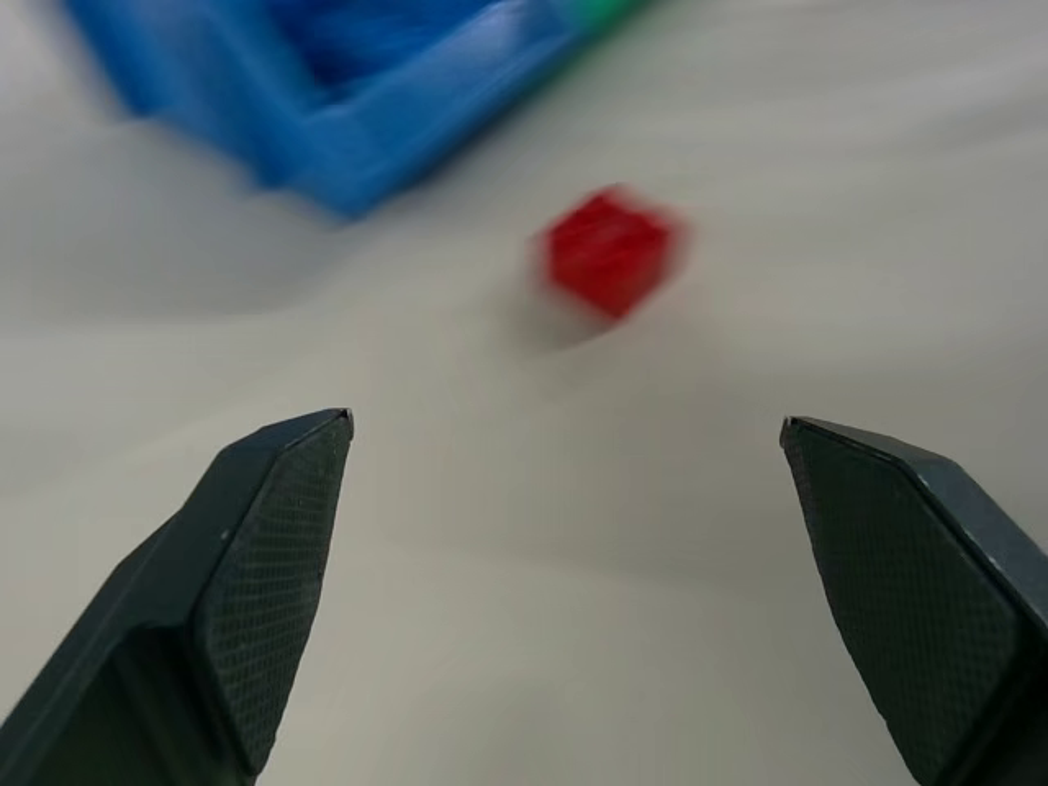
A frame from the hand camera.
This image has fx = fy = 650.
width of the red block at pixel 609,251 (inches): 1.5
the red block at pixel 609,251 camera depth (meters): 0.186
